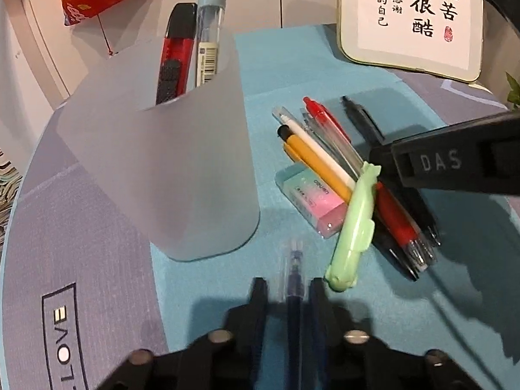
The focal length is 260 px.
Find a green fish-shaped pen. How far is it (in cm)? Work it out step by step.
Location: (358, 225)
Edge pixels: (343, 223), (372, 233)
Size in the image = sqrt((372 - 343)^2 + (233 - 223)^2) = 31 px
Physical size: about 1.6 cm
Depth = focal length * physical size / size in the image = 260 * 1.6 / 31 = 13.4 cm
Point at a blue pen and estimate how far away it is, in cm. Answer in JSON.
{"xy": [293, 287], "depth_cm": 13.0}
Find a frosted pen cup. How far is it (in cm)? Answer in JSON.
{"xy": [174, 163], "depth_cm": 7.7}
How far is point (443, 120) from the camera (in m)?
0.203
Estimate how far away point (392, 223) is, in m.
0.133
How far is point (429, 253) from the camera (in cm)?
13.1
